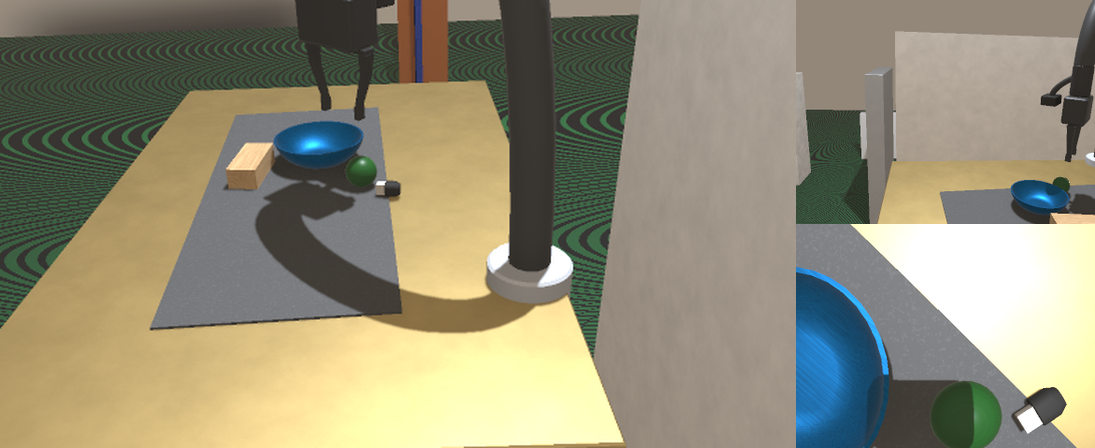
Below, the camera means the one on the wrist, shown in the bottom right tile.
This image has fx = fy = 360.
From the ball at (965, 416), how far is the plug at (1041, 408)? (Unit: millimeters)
53 millimeters
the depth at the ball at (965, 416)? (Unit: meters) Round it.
0.19 meters
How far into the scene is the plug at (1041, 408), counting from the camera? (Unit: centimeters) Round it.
21 centimeters
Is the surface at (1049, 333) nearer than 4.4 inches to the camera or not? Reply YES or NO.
NO
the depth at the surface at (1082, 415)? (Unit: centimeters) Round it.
23 centimeters
